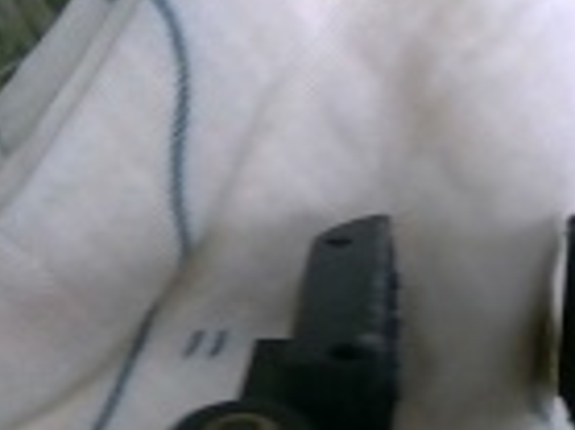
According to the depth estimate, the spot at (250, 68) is 103 mm from the camera.
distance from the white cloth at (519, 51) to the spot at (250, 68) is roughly 31 mm
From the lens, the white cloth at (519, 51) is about 101 mm away.
